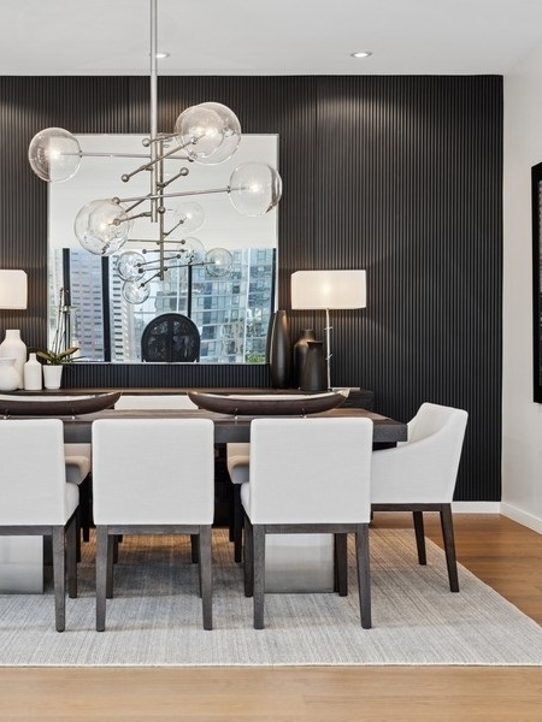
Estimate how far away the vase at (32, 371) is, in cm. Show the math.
Edges: (32, 352), (32, 390)
Physical size: about 23.5 cm
Apparent size = 390 - 352 = 38 px
Focal length: about 990 px
Depth = focal length * physical size / apparent size = 990 * 23.5 / 38 = 612.2 cm
